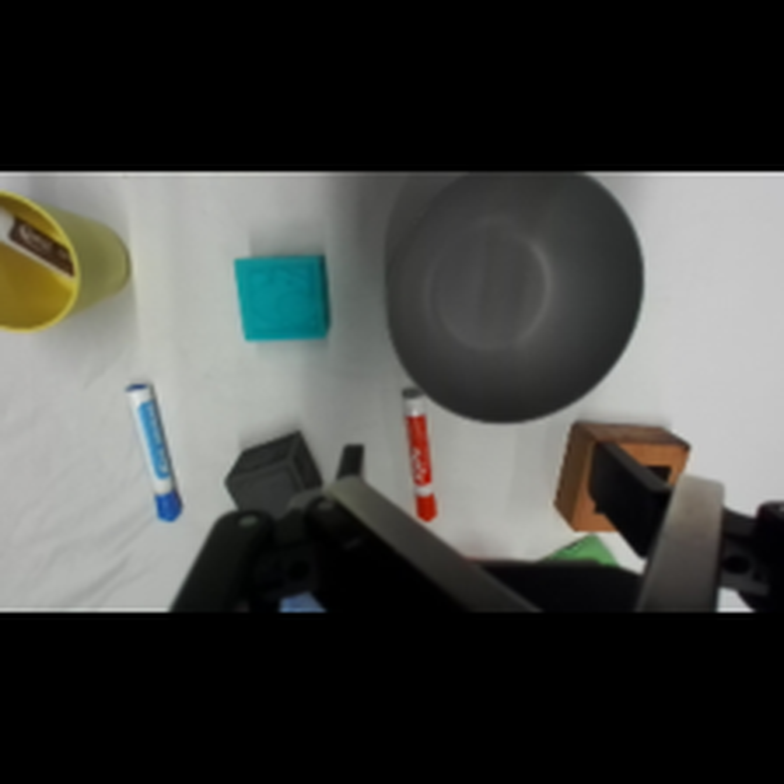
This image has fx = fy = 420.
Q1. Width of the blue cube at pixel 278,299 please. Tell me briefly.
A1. The true width of the blue cube at pixel 278,299 is 5.6 centimetres.

